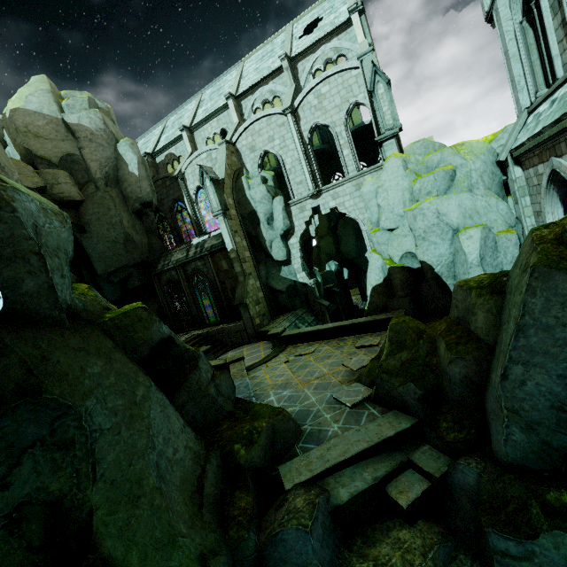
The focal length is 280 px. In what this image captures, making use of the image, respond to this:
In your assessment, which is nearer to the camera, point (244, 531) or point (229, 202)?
point (244, 531)

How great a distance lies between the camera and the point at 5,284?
15.7 ft

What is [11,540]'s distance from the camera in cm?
359

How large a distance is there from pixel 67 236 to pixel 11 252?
2.12m

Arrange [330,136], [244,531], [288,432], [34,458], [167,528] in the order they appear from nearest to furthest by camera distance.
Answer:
[34,458] < [167,528] < [244,531] < [288,432] < [330,136]

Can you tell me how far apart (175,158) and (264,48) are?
46.5ft

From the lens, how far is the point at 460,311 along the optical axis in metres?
7.07

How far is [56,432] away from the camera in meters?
4.23

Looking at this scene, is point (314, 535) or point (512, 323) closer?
point (512, 323)

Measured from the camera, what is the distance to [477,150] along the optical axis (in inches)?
464

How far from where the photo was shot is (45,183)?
20.2m

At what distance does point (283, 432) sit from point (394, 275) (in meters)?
10.1

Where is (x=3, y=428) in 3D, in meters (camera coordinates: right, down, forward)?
(-3.80, 1.97, 3.86)

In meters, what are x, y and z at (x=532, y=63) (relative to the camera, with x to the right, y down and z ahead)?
(8.68, -7.66, 9.87)

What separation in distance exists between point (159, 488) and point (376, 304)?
526 inches

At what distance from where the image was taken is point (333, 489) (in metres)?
6.18

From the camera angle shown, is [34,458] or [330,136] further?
[330,136]

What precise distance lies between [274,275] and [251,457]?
1720cm

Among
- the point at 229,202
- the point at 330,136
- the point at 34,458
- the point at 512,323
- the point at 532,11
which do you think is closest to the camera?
the point at 34,458

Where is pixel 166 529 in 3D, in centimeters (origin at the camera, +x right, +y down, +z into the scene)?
(-180, 376, 434)

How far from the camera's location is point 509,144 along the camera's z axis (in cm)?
1098

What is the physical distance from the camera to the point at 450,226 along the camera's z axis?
11773 mm

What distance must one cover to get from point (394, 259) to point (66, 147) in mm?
25677
